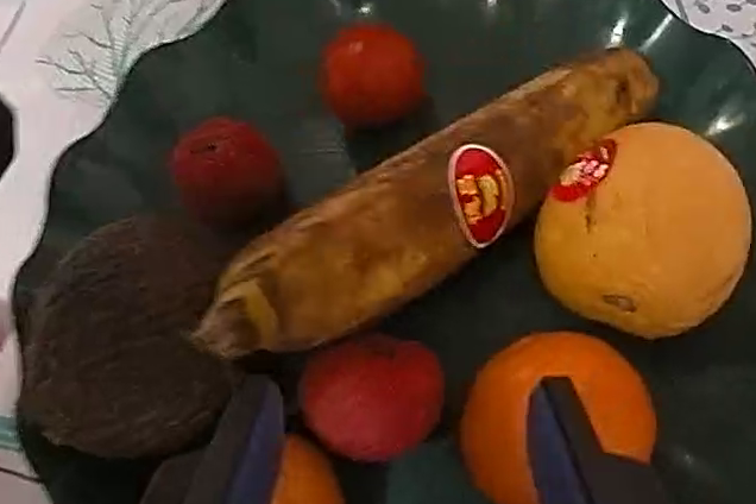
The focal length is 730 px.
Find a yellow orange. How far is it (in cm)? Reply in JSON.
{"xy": [640, 233], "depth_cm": 15.9}
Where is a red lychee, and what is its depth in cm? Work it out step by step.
Position in the image: (372, 394)
Endpoints: (306, 427), (441, 368)
Apparent span = sqrt((441 - 306)**2 + (427 - 368)**2) = 147 px
Physical span ~ 3.5 cm
Depth = focal length * physical span / apparent span = 730 * 3.5 / 147 = 17.4 cm
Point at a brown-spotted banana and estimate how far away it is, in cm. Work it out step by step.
Position in the image: (402, 233)
Endpoints: (394, 153), (462, 269)
Apparent span = sqrt((462 - 394)**2 + (269 - 153)**2) = 134 px
Physical span ~ 3.3 cm
Depth = focal length * physical span / apparent span = 730 * 3.3 / 134 = 18.0 cm
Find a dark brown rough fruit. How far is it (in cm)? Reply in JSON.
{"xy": [117, 340], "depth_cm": 15.9}
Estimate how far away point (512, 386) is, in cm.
15.8
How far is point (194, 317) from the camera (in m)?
0.16
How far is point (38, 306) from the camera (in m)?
0.17
